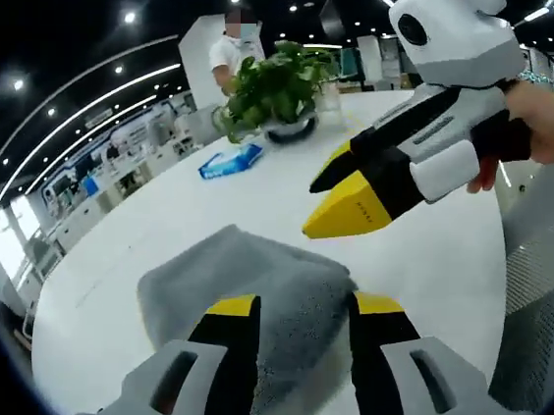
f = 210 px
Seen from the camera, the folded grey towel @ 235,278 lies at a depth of 0.18 meters.
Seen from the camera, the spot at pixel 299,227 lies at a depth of 0.27 meters.
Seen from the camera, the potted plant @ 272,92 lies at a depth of 0.49 meters.
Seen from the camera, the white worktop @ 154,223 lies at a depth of 0.45 meters.
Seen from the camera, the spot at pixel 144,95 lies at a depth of 4.38 meters.
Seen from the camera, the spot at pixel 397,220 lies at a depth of 0.22 meters.
